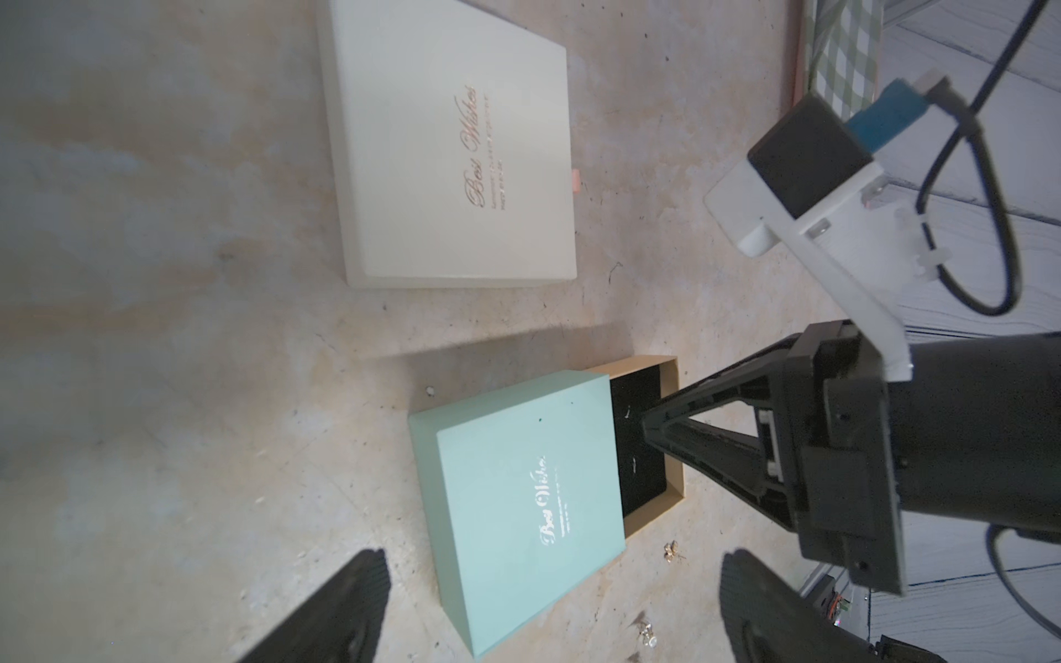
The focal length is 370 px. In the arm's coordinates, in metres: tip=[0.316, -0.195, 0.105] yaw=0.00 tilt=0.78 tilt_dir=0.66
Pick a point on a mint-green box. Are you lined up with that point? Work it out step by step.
Mint-green box: pixel (517, 468)
Spot straight below the gripper: (453, 492)
Gap right in the image ≈ 0.028 m
Gap up in the image ≈ 0.004 m
Image right, in the arm's axes = (cos(yaw), sin(yaw)) = (cos(0.00), sin(0.00)) = (1.000, 0.000)
Image up, in the arm's axes = (-sin(yaw), cos(yaw)) = (0.000, 1.000)
Move = gap right · image right + gap up · image up = 0.028 · (1.000, 0.000) + 0.004 · (0.000, 1.000) = (0.028, 0.004) m
Target = tip + move = (0.316, -0.195) + (0.028, 0.004) = (0.344, -0.191) m
Length of the move = √(0.028² + 0.004²) = 0.028 m
Lined up (within 0.02 m)? 0.028 ≥ 0.02, so no
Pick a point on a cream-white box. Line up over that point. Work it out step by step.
Cream-white box: pixel (444, 86)
Spot straight below the gripper: (453, 492)
Gap right in the image ≈ -0.003 m
Gap up in the image ≈ 0.139 m
Image right, in the arm's axes = (cos(yaw), sin(yaw)) = (cos(0.00), sin(0.00)) = (1.000, 0.000)
Image up, in the arm's axes = (-sin(yaw), cos(yaw)) = (0.000, 1.000)
Move = gap right · image right + gap up · image up = -0.003 · (1.000, 0.000) + 0.139 · (0.000, 1.000) = (-0.003, 0.139) m
Target = tip + move = (0.316, -0.195) + (-0.003, 0.139) = (0.313, -0.056) m
Length of the move = √((-0.003)² + 0.139²) = 0.139 m
Lined up to begin with (within 0.02 m)? 0.139 ≥ 0.02, so no
